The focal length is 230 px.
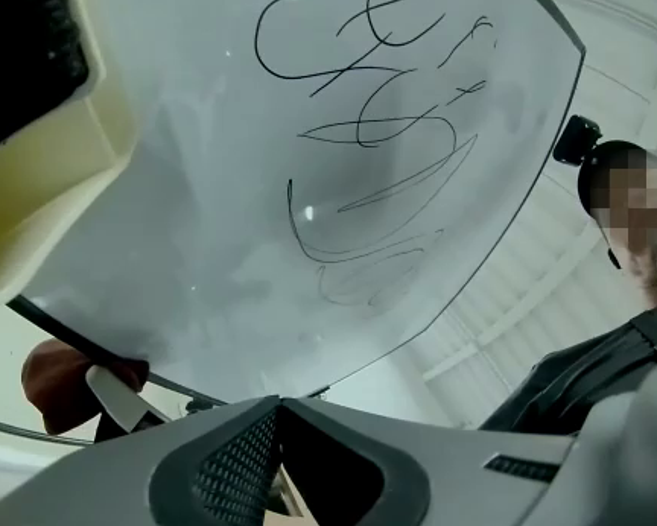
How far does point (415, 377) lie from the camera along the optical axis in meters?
3.171

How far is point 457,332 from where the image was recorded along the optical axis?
2568mm

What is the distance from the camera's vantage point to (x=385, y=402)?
290.8 cm

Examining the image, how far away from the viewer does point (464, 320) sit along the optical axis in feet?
7.915

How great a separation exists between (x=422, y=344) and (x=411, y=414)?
1.011 metres

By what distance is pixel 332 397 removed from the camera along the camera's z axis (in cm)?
289.4

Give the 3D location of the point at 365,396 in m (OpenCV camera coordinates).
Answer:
(0.575, 1.846, 2.948)

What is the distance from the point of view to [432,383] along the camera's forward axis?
3.120 meters

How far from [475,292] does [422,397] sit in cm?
181.6

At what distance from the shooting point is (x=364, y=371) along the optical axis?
3.180 metres

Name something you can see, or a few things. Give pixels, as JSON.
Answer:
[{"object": "scribbles", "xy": [371, 93]}]

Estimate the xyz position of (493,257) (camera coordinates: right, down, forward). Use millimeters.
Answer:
(1460, -62, 1878)

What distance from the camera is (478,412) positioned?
8.187 ft
